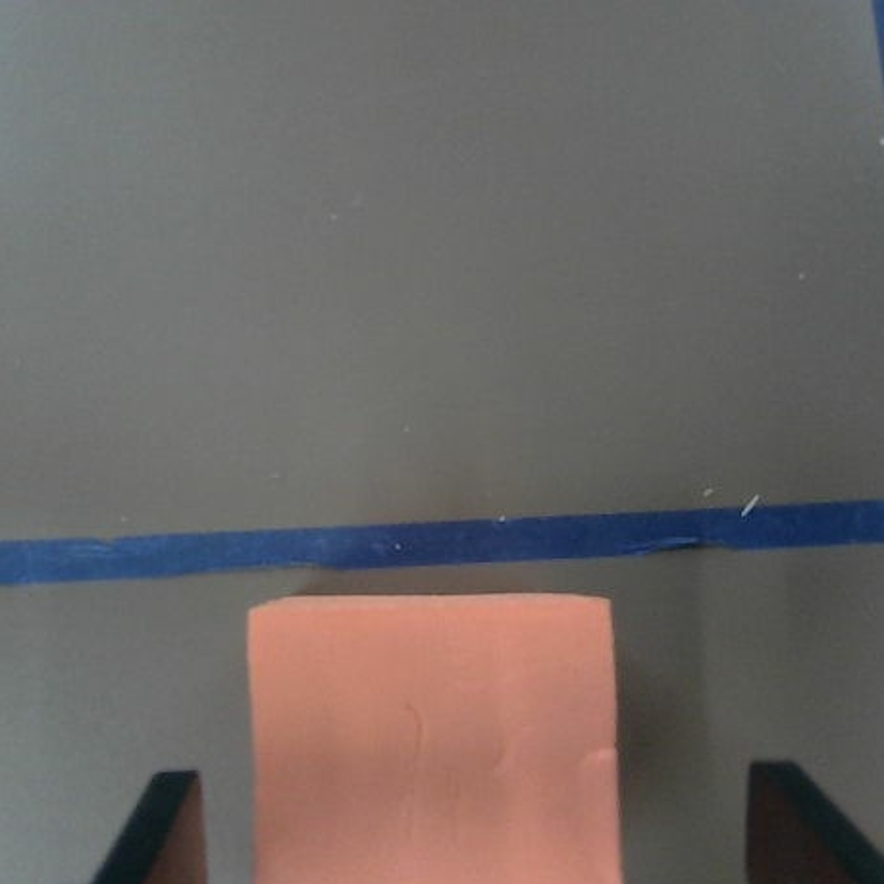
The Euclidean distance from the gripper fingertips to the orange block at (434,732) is 27 millimeters.
